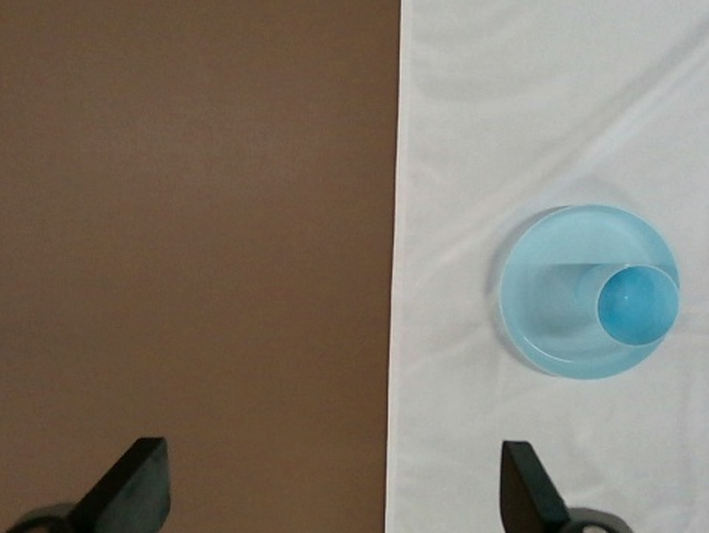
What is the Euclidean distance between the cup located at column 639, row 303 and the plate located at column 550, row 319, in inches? Estimated: 3.6 in.
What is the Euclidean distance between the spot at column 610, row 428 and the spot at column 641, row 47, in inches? Estimated: 15.8 in.
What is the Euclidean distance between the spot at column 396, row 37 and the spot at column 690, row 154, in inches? Estimated: 12.8 in.
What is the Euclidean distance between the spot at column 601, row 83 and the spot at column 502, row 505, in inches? Estimated: 20.8 in.
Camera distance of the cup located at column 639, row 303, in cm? Approximately 53.9 cm.
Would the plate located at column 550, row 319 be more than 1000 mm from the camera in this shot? Nope.
